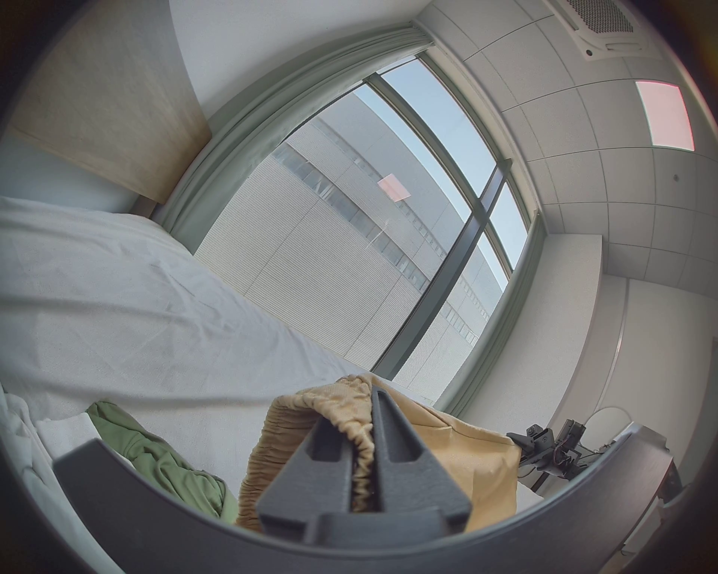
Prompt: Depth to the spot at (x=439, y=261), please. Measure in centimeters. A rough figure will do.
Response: 148 centimeters

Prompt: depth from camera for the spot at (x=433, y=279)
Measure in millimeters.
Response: 1466 millimeters

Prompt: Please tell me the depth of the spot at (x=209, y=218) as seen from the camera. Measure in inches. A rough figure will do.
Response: 27 inches

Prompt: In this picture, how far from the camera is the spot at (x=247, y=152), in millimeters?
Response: 669 millimeters

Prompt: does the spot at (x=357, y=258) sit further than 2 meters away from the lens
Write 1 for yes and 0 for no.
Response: 0

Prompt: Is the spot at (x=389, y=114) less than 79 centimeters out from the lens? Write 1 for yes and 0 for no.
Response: 0

